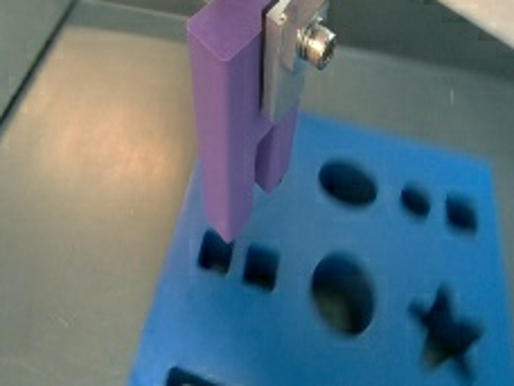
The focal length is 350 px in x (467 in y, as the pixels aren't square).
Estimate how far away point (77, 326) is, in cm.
27.8
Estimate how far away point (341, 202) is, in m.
0.31
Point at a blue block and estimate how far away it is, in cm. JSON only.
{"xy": [364, 296], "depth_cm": 25.2}
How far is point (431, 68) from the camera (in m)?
0.40
